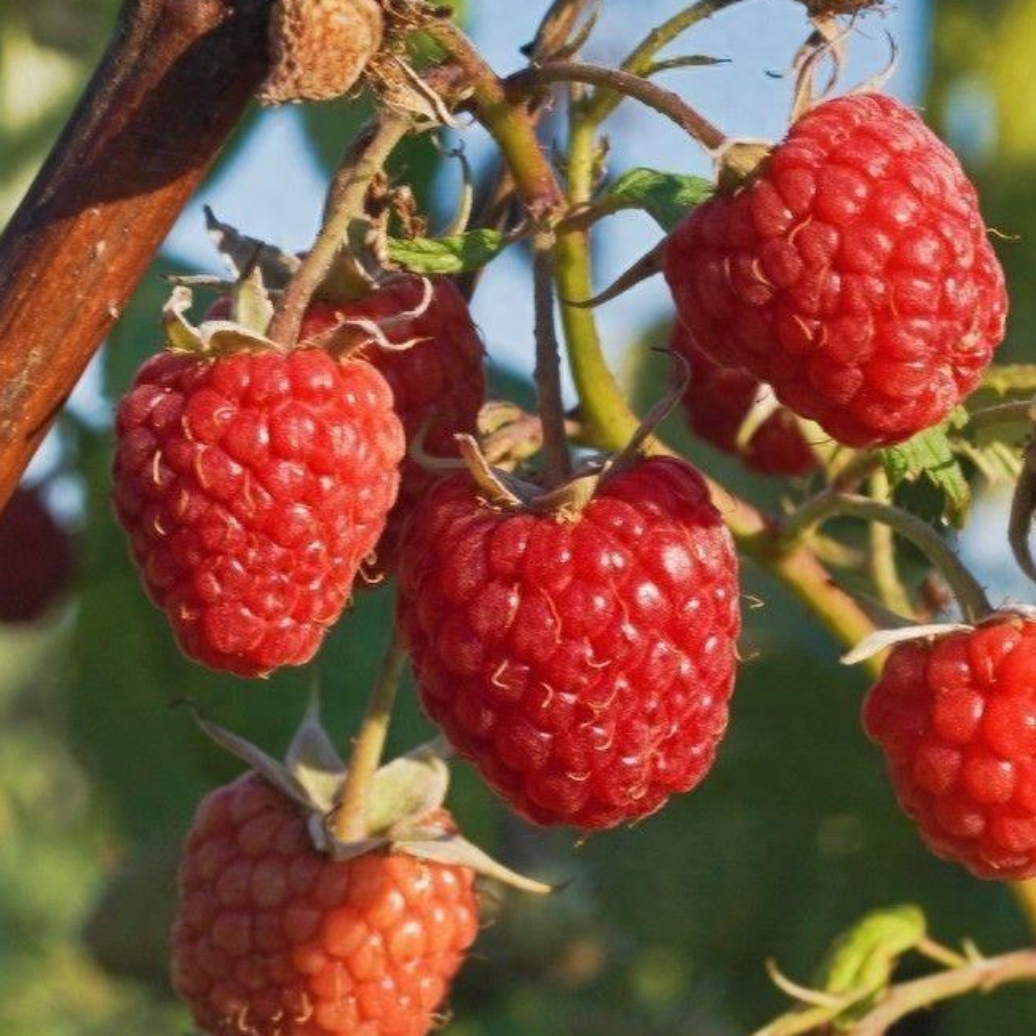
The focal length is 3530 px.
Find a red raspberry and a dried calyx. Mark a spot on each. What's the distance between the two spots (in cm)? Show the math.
Red raspberry: pixel (575, 639), depth ≈ 19.5 cm
Dried calyx: pixel (383, 800), depth ≈ 22.5 cm
Difference across the image ≈ 1.6 cm
Depth difference = 22.5 - 19.5 = 3.0 cm
Total distance = √(difference across the image² + depth difference²) = √(1.6² + 3.0²) = 3.4 cm
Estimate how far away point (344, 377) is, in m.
0.196
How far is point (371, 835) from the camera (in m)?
0.222
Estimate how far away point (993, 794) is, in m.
0.204
